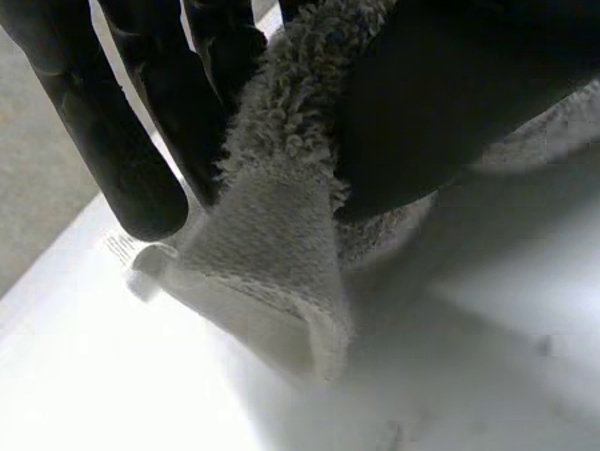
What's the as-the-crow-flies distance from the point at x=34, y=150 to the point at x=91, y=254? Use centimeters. 17.5 centimeters
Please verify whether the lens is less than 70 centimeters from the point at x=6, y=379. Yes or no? yes
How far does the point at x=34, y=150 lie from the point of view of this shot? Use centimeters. 60.6 centimeters
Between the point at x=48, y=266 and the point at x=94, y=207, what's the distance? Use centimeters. 8.5 centimeters
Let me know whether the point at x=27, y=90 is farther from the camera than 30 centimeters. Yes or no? yes
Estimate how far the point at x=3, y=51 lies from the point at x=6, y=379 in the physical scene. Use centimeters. 35.7 centimeters
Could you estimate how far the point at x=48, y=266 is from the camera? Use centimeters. 58.8 centimeters
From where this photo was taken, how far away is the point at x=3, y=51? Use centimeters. 57.2 centimeters
